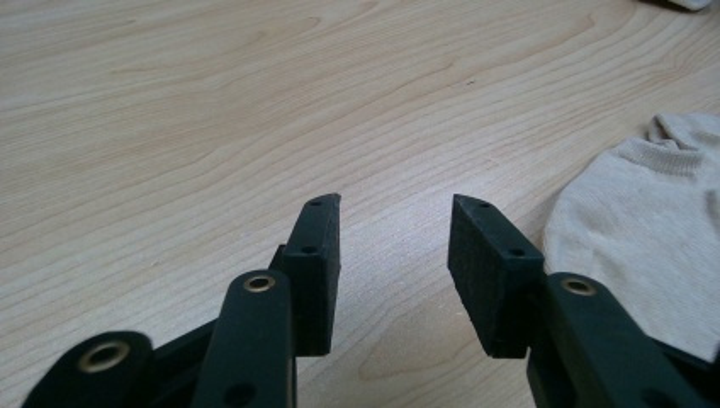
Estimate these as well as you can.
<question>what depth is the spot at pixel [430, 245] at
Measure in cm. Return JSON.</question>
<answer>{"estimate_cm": 16.2}</answer>
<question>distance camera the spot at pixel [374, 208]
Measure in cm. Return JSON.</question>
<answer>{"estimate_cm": 17.3}</answer>
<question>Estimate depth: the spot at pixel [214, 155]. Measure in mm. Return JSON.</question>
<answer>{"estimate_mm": 190}</answer>
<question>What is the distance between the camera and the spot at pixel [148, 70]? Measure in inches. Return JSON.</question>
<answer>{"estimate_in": 9.1}</answer>
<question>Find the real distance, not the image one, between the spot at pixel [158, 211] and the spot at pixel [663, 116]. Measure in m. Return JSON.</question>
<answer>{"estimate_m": 0.265}</answer>
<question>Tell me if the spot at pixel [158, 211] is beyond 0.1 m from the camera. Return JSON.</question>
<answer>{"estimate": true}</answer>
